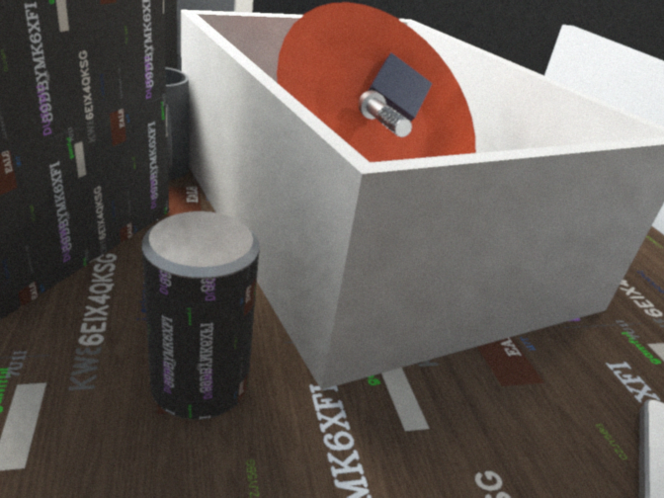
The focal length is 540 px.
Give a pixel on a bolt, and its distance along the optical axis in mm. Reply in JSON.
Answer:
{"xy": [383, 114], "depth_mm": 484}

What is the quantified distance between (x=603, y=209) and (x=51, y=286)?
1.439 ft

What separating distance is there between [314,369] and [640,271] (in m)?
0.401

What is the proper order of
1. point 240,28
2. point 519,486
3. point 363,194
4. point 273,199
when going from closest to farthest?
point 363,194 → point 519,486 → point 273,199 → point 240,28

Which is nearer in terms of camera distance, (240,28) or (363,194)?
(363,194)

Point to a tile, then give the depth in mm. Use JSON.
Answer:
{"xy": [401, 87], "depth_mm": 548}

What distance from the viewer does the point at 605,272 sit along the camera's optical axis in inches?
18.82

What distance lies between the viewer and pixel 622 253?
474mm

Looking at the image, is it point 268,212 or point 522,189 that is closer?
point 522,189

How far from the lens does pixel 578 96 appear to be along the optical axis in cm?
49.9

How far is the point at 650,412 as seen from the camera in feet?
1.308

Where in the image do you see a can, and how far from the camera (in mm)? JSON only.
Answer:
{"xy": [200, 311], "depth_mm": 295}

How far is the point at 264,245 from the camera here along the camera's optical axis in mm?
449

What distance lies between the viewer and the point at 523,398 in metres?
0.408

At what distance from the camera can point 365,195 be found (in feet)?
0.995

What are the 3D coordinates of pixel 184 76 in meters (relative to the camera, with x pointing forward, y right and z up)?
(0.594, -0.164, 0.191)

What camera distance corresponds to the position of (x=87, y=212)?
1.453 feet

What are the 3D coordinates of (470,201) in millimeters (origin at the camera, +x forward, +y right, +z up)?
(347, 88, 30)

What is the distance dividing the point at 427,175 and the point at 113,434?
24.7 centimetres

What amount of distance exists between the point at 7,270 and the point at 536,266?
394 mm
